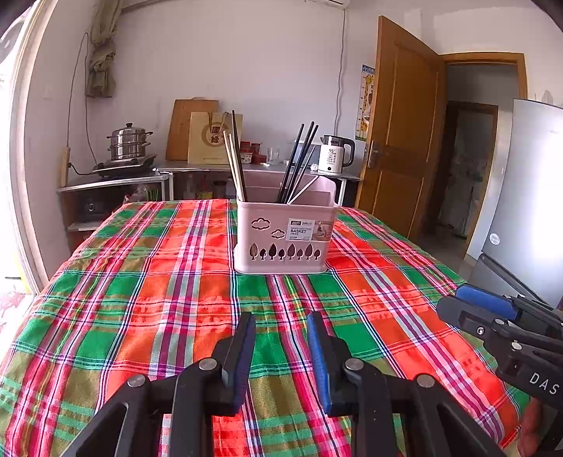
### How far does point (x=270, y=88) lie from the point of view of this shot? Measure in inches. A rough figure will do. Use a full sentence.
Point (x=270, y=88) sits 60 in from the camera.

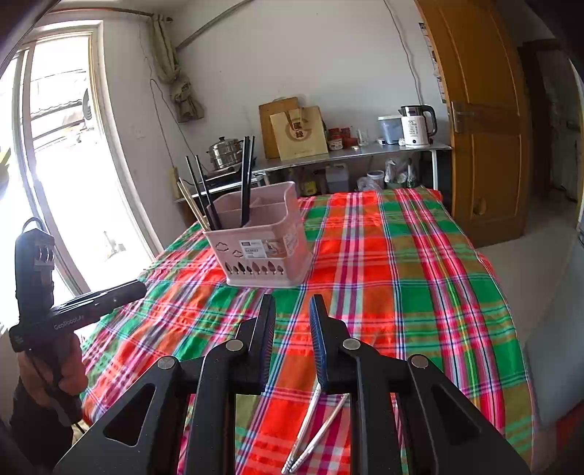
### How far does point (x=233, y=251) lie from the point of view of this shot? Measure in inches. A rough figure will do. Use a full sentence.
Point (x=233, y=251) sits 14 in from the camera.

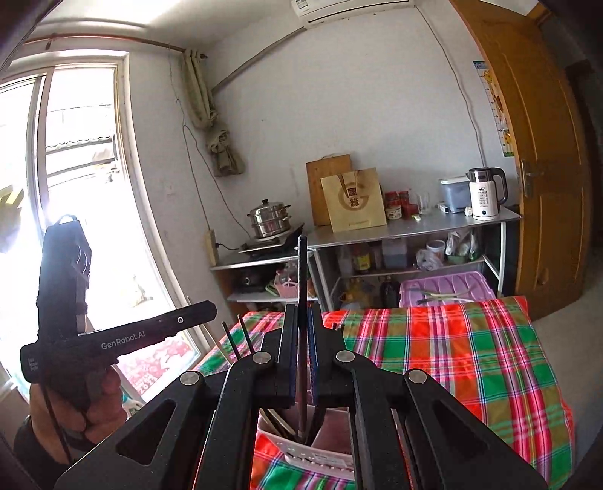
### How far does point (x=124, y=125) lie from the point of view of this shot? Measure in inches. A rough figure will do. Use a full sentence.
Point (x=124, y=125) sits 38 in from the camera.

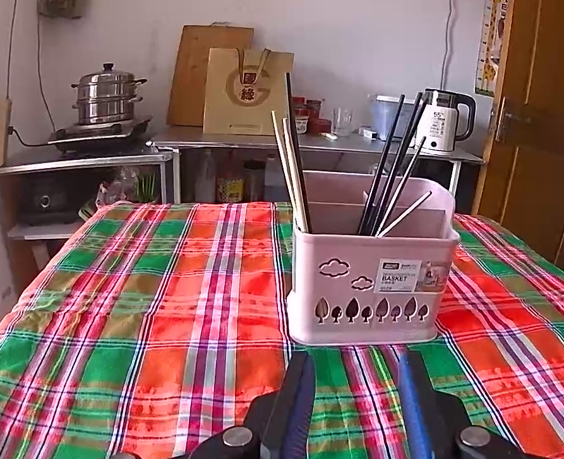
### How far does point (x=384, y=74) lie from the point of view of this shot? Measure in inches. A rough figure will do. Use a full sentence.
Point (x=384, y=74) sits 64 in from the camera.

